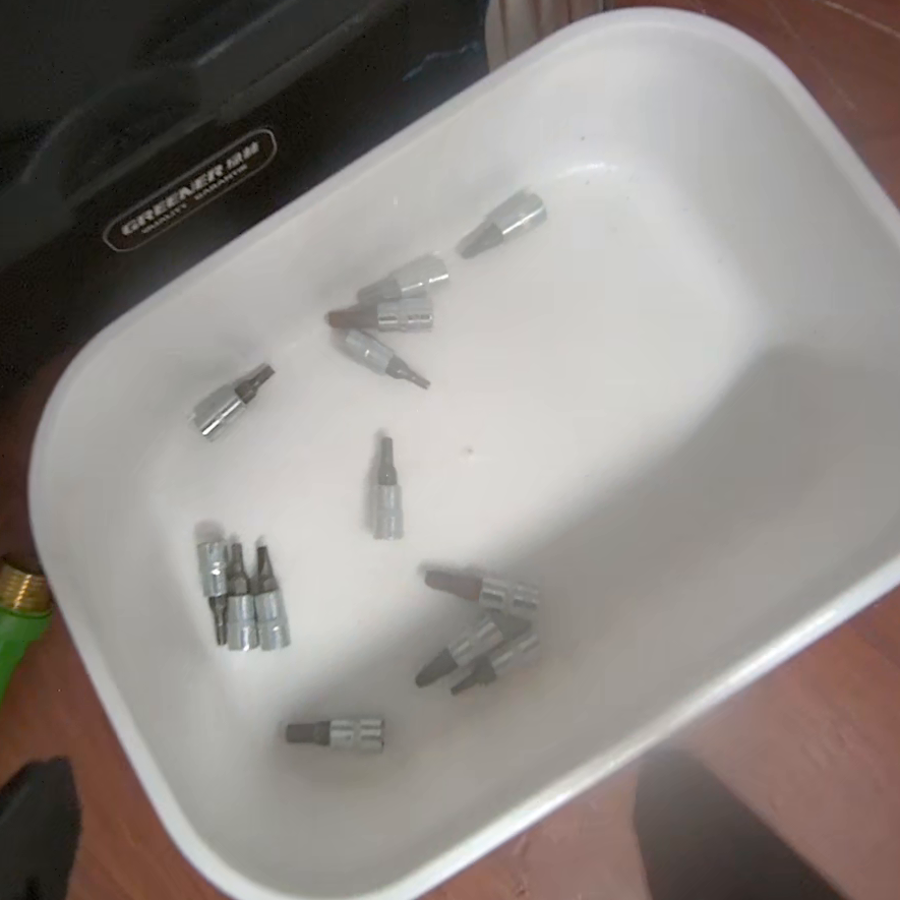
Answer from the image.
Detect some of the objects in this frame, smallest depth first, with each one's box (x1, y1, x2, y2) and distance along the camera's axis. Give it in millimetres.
1. silver screwdriver bit socket: [451, 631, 540, 695], 237 mm
2. silver screwdriver bit socket: [415, 612, 531, 687], 237 mm
3. silver screwdriver bit socket: [424, 568, 540, 618], 238 mm
4. silver screwdriver bit socket: [284, 717, 383, 753], 239 mm
5. silver screwdriver bit socket: [225, 563, 260, 652], 244 mm
6. silver screwdriver bit socket: [253, 544, 291, 651], 244 mm
7. silver screwdriver bit socket: [372, 436, 404, 540], 247 mm
8. silver screwdriver bit socket: [197, 539, 230, 646], 248 mm
9. silver screwdriver bit socket: [459, 190, 547, 259], 254 mm
10. silver screwdriver bit socket: [326, 297, 433, 333], 255 mm
11. silver screwdriver bit socket: [192, 363, 274, 439], 256 mm
12. silver screwdriver bit socket: [357, 253, 449, 303], 257 mm

